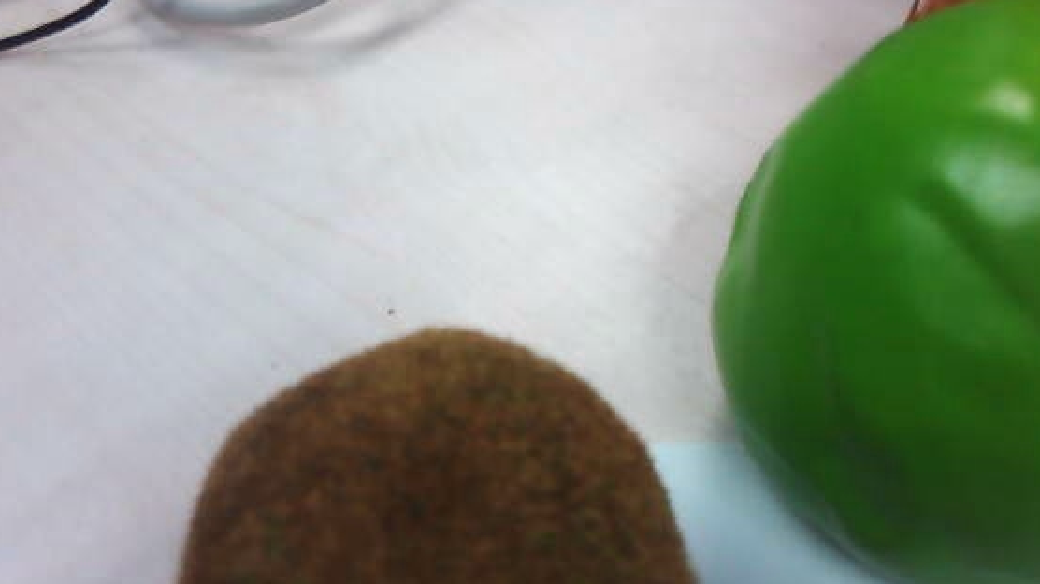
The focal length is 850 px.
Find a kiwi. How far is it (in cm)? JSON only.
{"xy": [434, 549], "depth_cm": 8.1}
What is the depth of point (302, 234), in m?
0.17
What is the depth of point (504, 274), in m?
0.17
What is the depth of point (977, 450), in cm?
8.9
